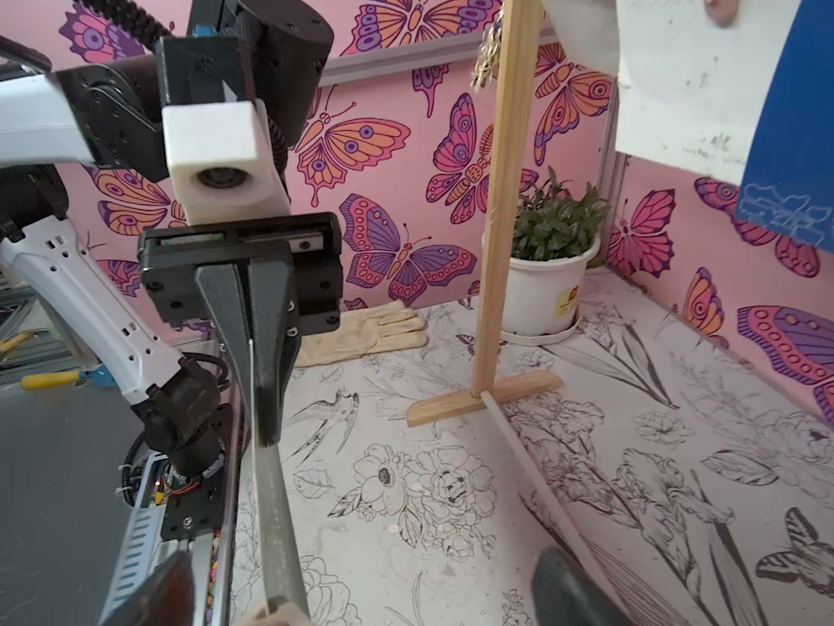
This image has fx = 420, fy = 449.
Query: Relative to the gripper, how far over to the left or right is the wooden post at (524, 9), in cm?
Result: 12.1 centimetres to the right
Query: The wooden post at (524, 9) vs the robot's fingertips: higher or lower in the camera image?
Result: higher
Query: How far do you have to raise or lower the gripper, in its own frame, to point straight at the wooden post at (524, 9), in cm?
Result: 15.3 centimetres up
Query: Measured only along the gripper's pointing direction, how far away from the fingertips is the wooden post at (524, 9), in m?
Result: approx. 0.330 metres
